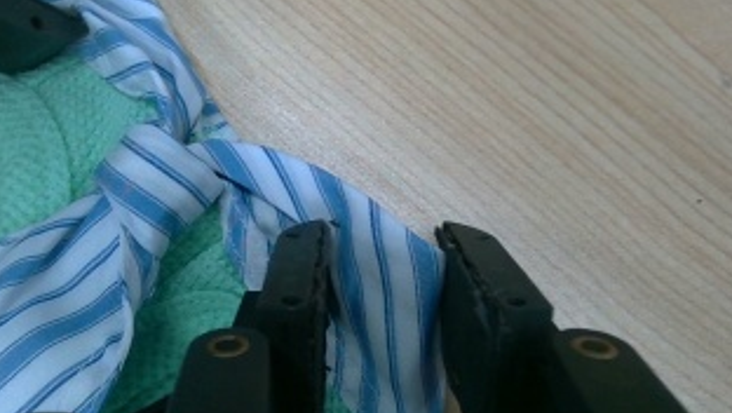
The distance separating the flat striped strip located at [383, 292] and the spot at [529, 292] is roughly 2.3 centimetres.
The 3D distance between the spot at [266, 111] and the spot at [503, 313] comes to 7.9 centimetres.
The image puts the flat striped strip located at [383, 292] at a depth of 8.4 centimetres.
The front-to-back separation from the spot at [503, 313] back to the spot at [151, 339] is 2.6 centimetres.
